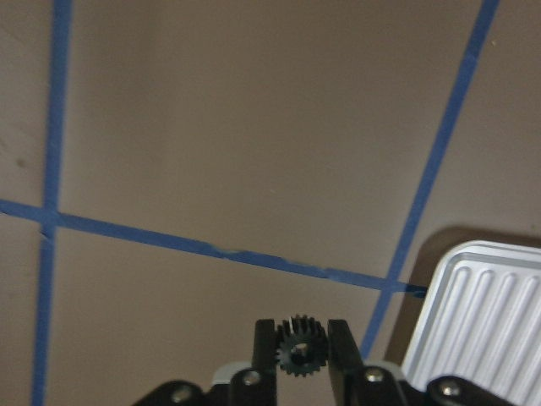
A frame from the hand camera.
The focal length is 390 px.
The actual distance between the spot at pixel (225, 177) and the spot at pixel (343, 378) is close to 16.6 cm.
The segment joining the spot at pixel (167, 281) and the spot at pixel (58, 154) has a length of 10.8 cm.
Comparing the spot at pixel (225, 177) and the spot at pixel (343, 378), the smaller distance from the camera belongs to the spot at pixel (343, 378).
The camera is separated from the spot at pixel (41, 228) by 25.6 cm.
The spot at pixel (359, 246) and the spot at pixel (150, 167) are 15.2 cm apart.
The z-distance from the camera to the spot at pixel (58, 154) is 24.0 cm.
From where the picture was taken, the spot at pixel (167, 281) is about 27.6 cm away.
